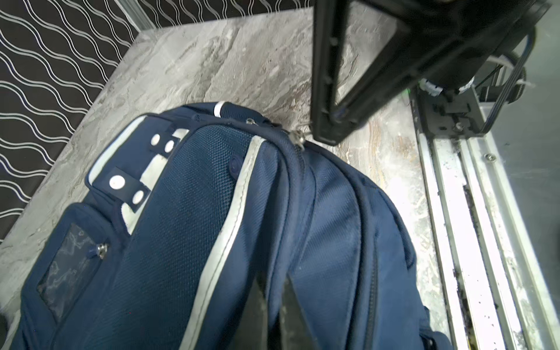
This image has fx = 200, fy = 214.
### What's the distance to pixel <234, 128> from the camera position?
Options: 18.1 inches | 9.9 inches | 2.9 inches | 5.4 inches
5.4 inches

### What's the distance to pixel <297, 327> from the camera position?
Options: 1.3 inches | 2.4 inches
2.4 inches

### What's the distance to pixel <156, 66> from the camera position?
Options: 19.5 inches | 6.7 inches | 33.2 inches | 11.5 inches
19.5 inches

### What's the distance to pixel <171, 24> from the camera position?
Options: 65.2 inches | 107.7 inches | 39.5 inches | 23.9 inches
23.9 inches

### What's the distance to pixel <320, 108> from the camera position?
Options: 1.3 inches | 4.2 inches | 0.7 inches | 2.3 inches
4.2 inches

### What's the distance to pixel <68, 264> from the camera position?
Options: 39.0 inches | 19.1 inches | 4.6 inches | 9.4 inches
9.4 inches

